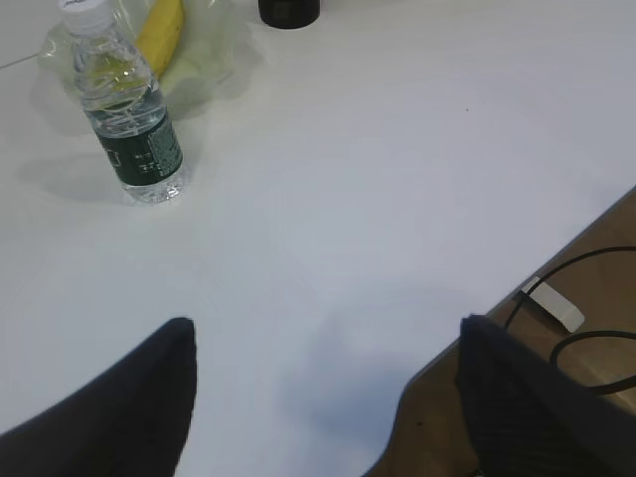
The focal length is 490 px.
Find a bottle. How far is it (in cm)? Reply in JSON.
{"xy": [115, 81], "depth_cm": 35.6}
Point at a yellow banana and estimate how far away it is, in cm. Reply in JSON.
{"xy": [157, 40], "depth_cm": 54.4}
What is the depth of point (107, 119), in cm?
37.0
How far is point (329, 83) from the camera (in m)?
0.553
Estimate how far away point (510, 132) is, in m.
0.495
